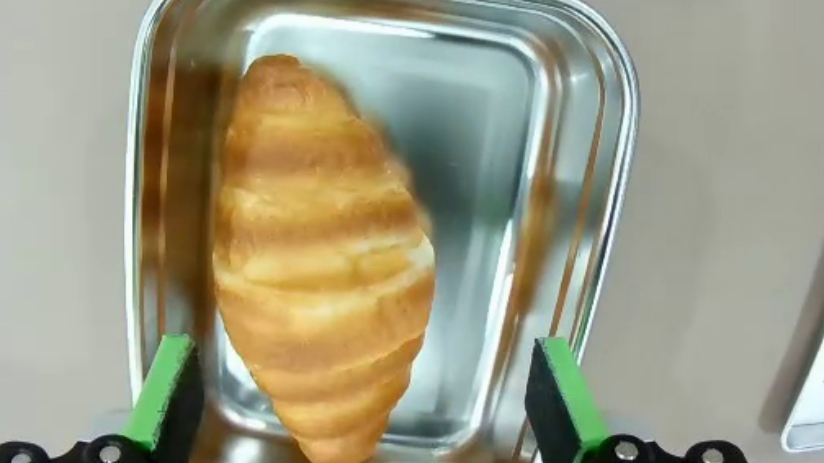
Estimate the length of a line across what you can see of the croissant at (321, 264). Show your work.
True size ≈ 6.8 cm
Edge pixels: (211, 259), (435, 270)
Apparent size = √((435 − 211)² + (270 − 259)²) = 224 px
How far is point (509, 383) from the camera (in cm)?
19.7
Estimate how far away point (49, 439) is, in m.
0.248
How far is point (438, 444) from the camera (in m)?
0.210
